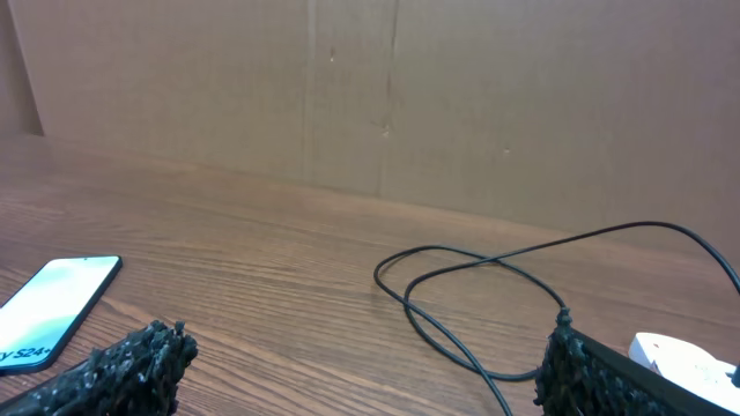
Q1. Which way should the end effector shift to line up with the phone, left or right?
A1. Left.

Q2. Measured only along the gripper's pointing direction, how far away from the fingertips is the phone?
A2. 20.0 centimetres.

